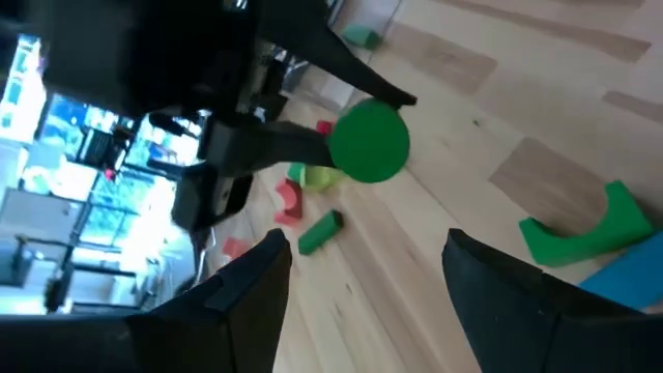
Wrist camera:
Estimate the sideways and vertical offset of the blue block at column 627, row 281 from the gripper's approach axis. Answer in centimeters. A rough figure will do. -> right by 15 cm and down by 6 cm
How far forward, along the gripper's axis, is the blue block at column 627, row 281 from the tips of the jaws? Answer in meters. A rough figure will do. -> 0.06 m
